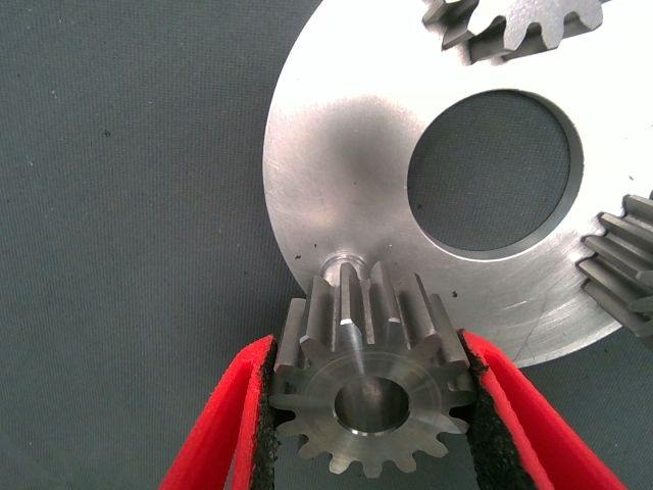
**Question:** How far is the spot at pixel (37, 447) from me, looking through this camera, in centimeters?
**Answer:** 17.9 cm

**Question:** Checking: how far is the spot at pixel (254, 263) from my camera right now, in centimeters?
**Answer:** 13.6 cm

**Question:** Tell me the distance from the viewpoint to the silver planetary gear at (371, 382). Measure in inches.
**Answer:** 3.3 in

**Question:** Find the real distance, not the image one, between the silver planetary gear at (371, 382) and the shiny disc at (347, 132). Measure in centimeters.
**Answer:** 6.8 cm

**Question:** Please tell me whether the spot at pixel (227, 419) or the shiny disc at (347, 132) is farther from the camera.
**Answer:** the shiny disc at (347, 132)

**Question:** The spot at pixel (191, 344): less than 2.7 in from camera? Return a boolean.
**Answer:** false

